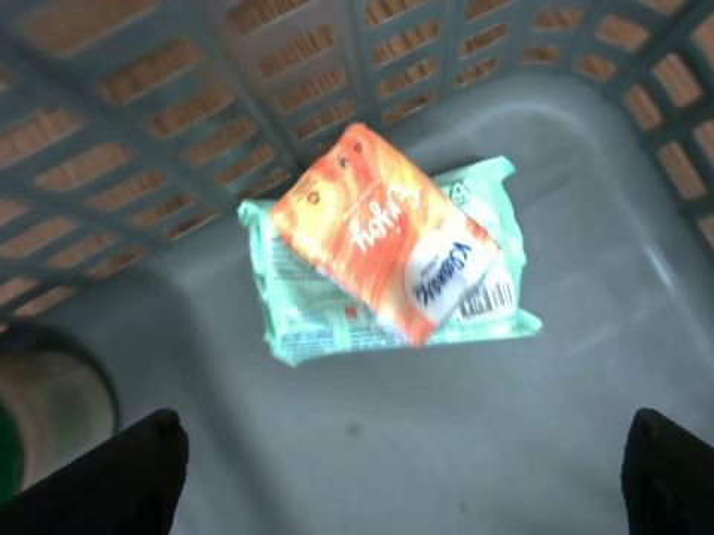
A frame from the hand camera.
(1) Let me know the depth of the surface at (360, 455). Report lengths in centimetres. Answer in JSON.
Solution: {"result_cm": 22.6}
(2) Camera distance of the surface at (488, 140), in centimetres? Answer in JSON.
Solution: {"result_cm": 22.8}
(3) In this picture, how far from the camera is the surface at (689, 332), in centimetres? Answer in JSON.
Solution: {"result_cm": 21.4}
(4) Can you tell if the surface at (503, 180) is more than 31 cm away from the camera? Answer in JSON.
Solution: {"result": false}
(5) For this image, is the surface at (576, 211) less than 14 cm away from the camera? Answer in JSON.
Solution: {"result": false}
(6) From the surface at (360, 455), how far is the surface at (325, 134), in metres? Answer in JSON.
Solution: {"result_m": 0.145}
